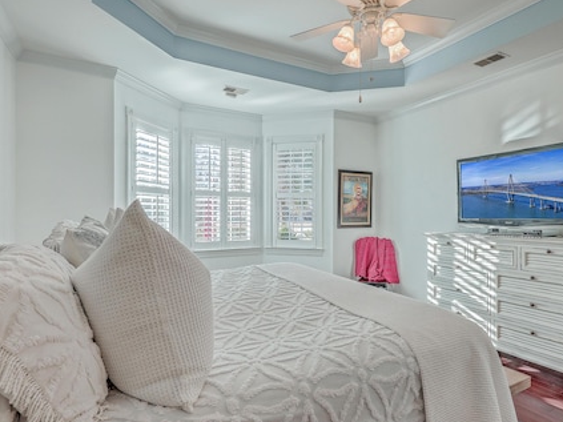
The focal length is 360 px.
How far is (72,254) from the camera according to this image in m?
1.35

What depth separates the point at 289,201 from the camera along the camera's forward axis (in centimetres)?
467

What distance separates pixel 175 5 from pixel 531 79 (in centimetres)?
304

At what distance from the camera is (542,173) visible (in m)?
2.66

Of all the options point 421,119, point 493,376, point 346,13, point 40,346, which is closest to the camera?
point 40,346

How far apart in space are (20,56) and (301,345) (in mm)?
3251

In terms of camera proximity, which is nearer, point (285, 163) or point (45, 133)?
point (45, 133)

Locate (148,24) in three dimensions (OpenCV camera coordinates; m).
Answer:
(-0.99, -1.42, 2.85)

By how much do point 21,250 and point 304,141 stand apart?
380cm

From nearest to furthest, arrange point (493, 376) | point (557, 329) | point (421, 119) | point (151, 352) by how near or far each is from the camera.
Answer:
point (151, 352) → point (493, 376) → point (557, 329) → point (421, 119)

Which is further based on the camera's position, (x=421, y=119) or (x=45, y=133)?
(x=421, y=119)

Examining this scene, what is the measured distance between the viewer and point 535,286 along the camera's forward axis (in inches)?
95.5

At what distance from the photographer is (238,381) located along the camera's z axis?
3.12 ft

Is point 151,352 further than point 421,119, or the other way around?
point 421,119

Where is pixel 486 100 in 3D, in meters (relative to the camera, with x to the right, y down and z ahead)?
(2.03, -1.09, 3.33)

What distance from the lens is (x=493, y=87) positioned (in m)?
3.27

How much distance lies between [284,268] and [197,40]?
7.07 ft

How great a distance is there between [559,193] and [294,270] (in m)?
2.12

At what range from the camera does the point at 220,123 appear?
4576 mm

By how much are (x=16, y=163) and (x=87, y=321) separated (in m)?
2.69

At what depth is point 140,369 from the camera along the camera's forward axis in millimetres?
902

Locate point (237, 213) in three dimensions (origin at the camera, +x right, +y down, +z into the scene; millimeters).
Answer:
(-536, 39, 4679)

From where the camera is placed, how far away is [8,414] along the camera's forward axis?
28.3 inches
